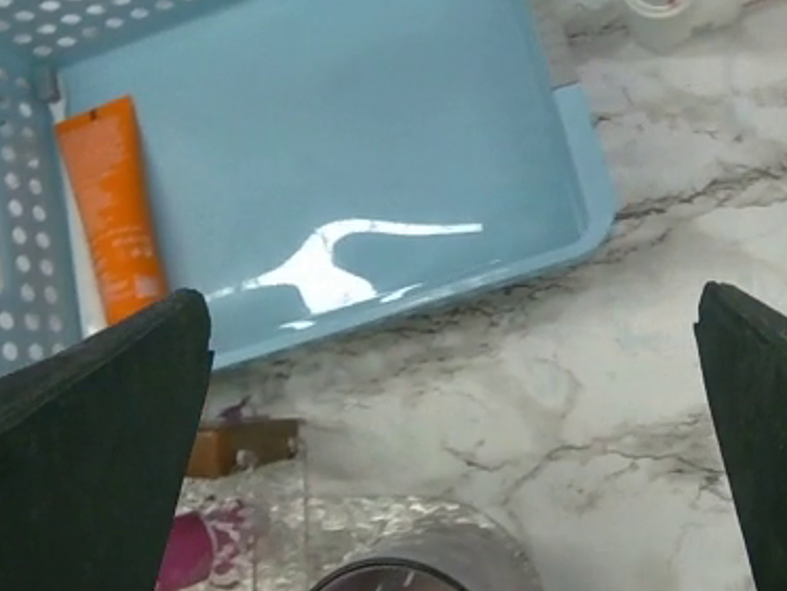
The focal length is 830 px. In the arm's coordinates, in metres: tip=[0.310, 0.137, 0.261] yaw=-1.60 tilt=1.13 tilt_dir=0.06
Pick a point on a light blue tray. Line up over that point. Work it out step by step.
Light blue tray: at (332, 34)
Where the gripper would land: (580, 370)
Offset right in the picture ≈ -0.123 m
Offset up in the picture ≈ 0.176 m
Picture right, in the arm's axes = (cos(yaw), sin(yaw)) = (cos(-1.60), sin(-1.60)) = (-0.029, -1.000)
Picture up, in the arm's axes = (-sin(yaw), cos(yaw)) = (1.000, -0.029)
Move = offset right · picture right + offset up · picture up = -0.123 · (-0.029, -1.000) + 0.176 · (1.000, -0.029) = (0.180, 0.118) m
New position = tip + move = (0.310, 0.137) + (0.180, 0.118) = (0.490, 0.255) m
Length of the move = √(0.180² + 0.118²) = 0.215 m
Already lined up (within 0.02 m)? 0.215 ≥ 0.02, so no
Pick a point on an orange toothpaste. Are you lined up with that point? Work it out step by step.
Orange toothpaste: at (102, 140)
Where the gripper would land: (580, 370)
Offset right in the picture ≈ -0.248 m
Offset up in the picture ≈ 0.124 m
Picture right, in the arm's axes = (cos(yaw), sin(yaw)) = (cos(-1.60), sin(-1.60)) = (-0.029, -1.000)
Picture up, in the arm's axes = (-sin(yaw), cos(yaw)) = (1.000, -0.029)
Move = offset right · picture right + offset up · picture up = -0.248 · (-0.029, -1.000) + 0.124 · (1.000, -0.029) = (0.131, 0.244) m
New position = tip + move = (0.310, 0.137) + (0.131, 0.244) = (0.441, 0.381) m
Length of the move = √(0.131² + 0.244²) = 0.277 m
Lined up (within 0.02 m)? 0.277 ≥ 0.02, so no
